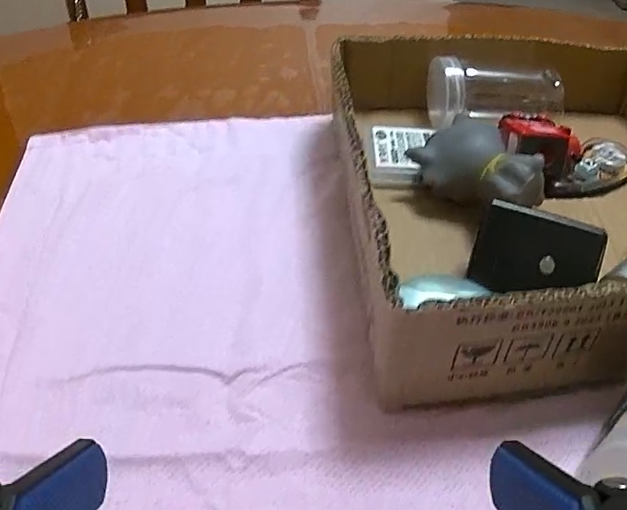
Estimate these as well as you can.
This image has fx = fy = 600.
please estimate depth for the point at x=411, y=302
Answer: 26.8 cm
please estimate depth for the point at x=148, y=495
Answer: 23.9 cm
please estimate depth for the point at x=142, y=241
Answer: 35.0 cm
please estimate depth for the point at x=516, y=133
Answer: 34.5 cm
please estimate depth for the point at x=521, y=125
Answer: 34.8 cm
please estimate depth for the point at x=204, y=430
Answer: 26.3 cm
